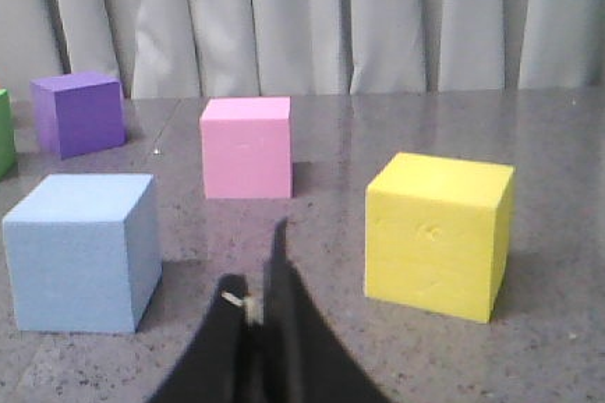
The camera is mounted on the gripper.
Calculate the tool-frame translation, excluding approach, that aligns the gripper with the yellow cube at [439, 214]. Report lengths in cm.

The in-plane displacement from the gripper axis to the yellow cube at [439, 214] amounts to 8.6cm to the right and 7.8cm down.

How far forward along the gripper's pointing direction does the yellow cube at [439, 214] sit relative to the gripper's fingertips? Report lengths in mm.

Along where the gripper points, the separation between its tips and the yellow cube at [439, 214] is 194mm.

